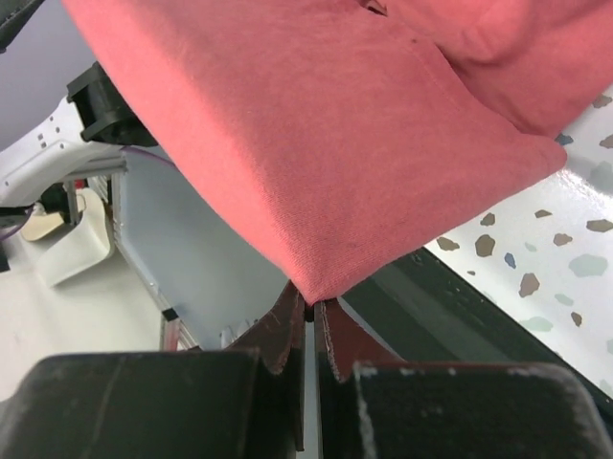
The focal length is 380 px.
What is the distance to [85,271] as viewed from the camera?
2.976 metres

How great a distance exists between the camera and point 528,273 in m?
0.268

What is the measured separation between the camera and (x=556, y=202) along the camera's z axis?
9.55 inches

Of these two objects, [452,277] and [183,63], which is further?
[452,277]

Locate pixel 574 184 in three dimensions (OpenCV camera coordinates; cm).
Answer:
(16.3, -3.2, 23.3)

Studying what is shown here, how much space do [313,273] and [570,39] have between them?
0.209 metres

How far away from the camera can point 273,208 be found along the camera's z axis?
0.127 m

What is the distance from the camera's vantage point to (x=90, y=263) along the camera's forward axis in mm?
2968

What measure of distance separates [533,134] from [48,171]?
1.748 feet

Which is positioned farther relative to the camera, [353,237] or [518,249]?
[518,249]

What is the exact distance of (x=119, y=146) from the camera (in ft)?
1.504

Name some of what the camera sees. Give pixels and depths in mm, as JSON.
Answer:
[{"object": "shirt", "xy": [316, 134], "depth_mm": 156}]

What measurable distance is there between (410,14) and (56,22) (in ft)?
1.960

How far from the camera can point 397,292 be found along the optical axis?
1.158 ft

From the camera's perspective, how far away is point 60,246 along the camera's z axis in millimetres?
3081

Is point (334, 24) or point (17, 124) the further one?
point (17, 124)

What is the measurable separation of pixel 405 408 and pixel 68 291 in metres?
3.410

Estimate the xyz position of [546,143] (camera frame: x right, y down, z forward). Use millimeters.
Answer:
(131, -52, 211)
